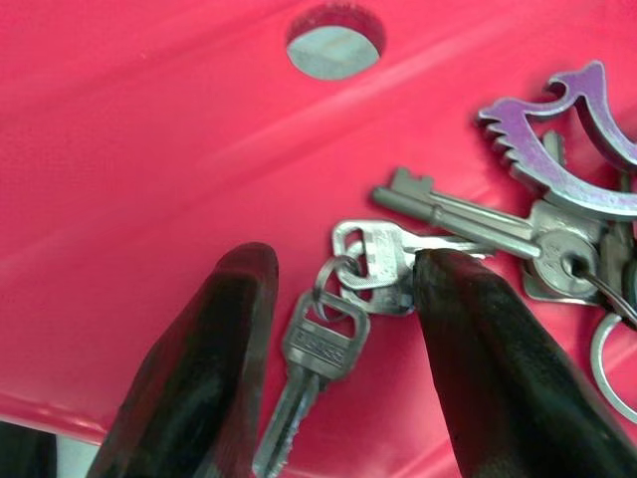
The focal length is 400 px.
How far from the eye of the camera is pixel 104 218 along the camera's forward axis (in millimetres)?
106

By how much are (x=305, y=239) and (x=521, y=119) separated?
6.8 centimetres

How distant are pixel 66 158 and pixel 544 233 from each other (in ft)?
0.430

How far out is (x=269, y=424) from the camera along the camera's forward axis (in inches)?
3.80

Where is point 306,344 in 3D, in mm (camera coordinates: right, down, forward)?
(-3, 27, 101)

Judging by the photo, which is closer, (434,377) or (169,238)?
(434,377)

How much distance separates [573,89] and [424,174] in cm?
5.2

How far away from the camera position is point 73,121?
0.111m

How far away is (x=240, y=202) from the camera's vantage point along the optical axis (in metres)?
0.108

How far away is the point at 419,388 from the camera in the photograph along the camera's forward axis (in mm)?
101

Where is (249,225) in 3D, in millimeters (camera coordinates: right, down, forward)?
(-18, -3, 106)

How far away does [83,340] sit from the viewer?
0.099 m

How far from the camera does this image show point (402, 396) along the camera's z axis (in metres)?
0.100

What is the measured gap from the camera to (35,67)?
4.49 inches

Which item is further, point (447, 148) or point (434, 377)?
point (447, 148)

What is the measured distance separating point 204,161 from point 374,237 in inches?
2.02

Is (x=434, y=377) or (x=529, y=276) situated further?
(x=529, y=276)

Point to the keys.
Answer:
(468, 248)
